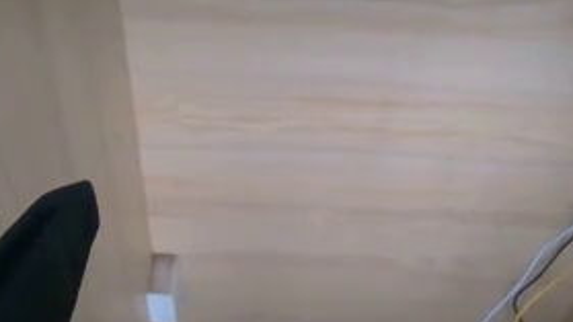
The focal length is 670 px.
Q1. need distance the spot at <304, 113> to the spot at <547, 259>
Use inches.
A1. It comes to 19.5 in.

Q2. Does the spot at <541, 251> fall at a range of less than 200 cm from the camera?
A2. Yes

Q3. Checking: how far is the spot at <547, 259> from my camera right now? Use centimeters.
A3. 107.0 cm from the camera.

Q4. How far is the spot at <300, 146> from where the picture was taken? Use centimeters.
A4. 91.3 cm, roughly.

